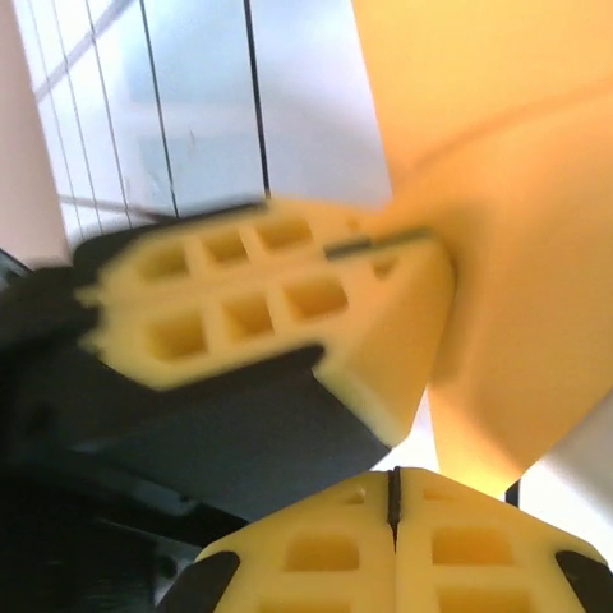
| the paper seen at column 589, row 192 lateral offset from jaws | right by 1.2 in |
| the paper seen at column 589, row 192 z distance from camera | 3.1 in |
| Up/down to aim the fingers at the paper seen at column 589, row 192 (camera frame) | up |
